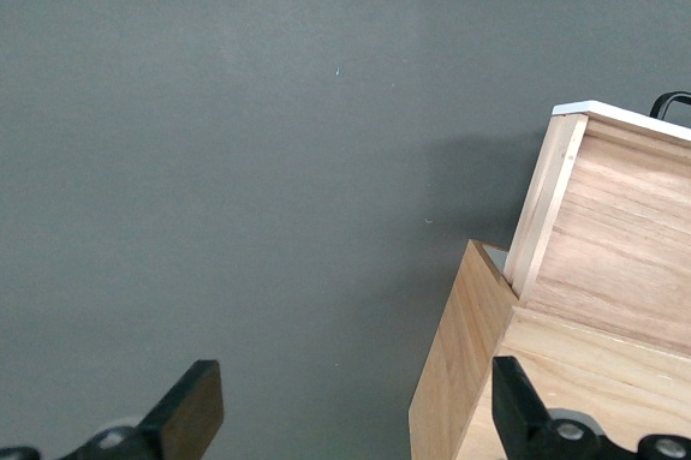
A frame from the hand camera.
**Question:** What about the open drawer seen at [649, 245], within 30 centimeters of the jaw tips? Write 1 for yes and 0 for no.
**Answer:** 0

